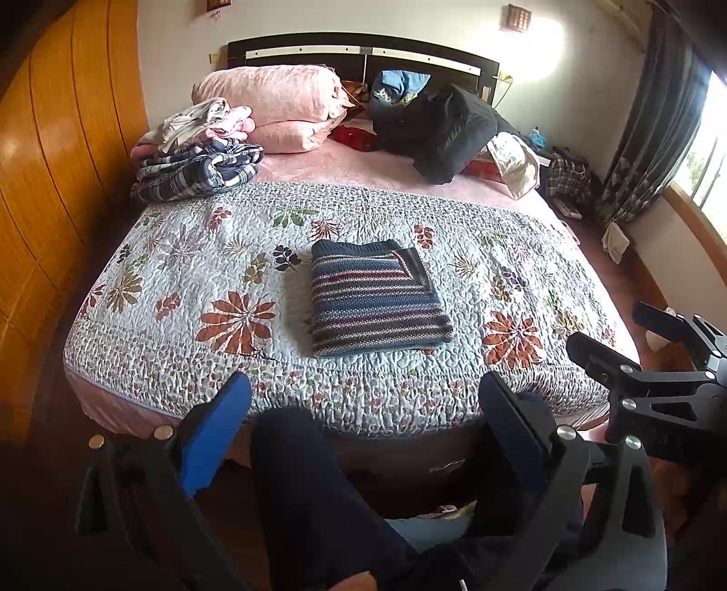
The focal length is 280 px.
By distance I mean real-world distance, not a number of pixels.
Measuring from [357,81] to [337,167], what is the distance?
1.077m

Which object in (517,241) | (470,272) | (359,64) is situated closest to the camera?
(470,272)

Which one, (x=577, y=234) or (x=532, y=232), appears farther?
(x=577, y=234)

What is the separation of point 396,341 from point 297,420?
0.726 feet

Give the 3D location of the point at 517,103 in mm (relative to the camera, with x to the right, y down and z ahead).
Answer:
(1193, -1528, 1549)

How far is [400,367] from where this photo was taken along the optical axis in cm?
49.6

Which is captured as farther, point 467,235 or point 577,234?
point 577,234

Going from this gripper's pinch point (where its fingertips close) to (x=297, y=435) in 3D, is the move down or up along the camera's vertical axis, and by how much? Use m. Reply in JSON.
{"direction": "down", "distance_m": 0.155}

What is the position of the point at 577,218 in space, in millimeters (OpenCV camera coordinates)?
(1870, -704, 1866)

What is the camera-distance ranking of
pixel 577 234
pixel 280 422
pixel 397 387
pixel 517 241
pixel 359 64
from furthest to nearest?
pixel 577 234 → pixel 359 64 → pixel 517 241 → pixel 397 387 → pixel 280 422

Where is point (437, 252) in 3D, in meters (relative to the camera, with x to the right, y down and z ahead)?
(0.187, -0.118, 0.699)

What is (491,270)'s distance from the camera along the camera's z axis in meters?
0.679

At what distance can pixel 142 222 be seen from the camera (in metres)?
0.707

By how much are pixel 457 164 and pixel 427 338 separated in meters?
0.668

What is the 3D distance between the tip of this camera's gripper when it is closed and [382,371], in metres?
0.368

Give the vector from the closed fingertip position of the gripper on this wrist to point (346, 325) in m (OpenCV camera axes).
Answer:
(-0.032, 0.012, 0.356)

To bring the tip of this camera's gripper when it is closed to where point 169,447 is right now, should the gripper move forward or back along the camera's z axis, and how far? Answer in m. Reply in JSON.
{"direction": "back", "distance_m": 0.060}

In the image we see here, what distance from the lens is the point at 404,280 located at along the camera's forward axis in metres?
0.560

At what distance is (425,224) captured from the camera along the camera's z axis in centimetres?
77.4

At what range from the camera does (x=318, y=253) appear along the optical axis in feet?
1.928

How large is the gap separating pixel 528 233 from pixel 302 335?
0.790m

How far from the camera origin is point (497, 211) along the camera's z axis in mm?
868

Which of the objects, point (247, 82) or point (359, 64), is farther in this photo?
point (359, 64)

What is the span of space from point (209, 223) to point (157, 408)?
20.33 inches

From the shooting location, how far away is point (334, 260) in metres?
0.569

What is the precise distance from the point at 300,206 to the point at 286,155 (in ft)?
1.298

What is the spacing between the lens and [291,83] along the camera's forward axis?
0.767 m
